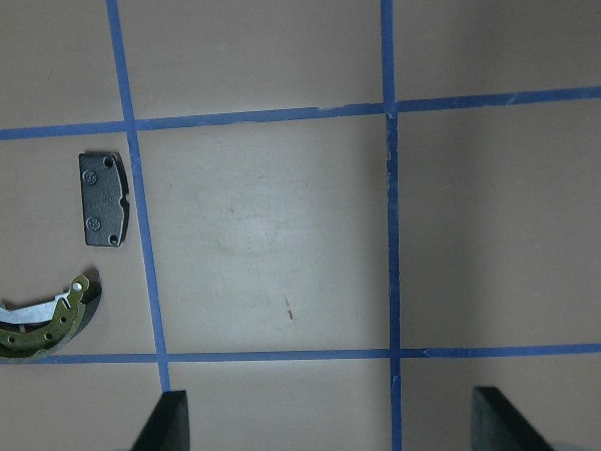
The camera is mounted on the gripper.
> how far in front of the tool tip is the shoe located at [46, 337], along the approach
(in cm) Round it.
30 cm
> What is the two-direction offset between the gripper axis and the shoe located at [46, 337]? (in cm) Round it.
26 cm to the left / 9 cm down
